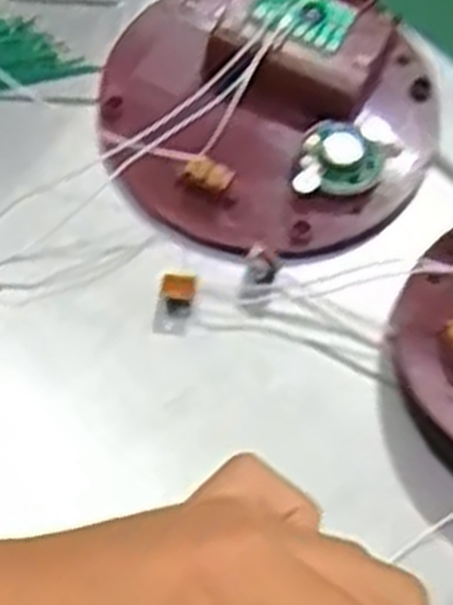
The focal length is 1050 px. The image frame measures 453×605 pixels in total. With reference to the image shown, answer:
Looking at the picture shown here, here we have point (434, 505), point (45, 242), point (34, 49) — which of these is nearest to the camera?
point (434, 505)

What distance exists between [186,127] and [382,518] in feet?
0.484

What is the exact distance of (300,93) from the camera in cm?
39.6

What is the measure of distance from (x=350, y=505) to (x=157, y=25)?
0.646 feet

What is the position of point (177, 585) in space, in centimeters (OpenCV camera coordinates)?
(-1.1, 6.5, 23.6)

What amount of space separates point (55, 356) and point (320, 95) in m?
0.137

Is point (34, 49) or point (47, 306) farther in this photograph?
point (34, 49)

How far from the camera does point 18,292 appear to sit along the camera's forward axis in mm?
364

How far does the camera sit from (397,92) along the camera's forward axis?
41.1cm

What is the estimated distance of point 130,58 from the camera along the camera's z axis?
0.405 metres

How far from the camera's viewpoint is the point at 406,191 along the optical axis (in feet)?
1.277

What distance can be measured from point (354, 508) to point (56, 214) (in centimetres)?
14.7

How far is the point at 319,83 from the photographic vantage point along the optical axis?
39.5 cm

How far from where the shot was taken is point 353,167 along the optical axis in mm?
382

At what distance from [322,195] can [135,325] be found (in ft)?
0.263

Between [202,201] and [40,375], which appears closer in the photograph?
[40,375]

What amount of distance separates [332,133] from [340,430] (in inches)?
4.20

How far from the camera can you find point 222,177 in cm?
37.3

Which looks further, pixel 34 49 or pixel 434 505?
pixel 34 49

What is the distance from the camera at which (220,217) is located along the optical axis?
0.378 m

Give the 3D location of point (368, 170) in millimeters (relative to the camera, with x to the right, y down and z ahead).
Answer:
(49, -46, 385)

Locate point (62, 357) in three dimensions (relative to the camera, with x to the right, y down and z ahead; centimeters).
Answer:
(-5.5, 1.8, 35.0)

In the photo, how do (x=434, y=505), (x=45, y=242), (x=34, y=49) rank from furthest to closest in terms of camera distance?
(x=34, y=49) > (x=45, y=242) > (x=434, y=505)
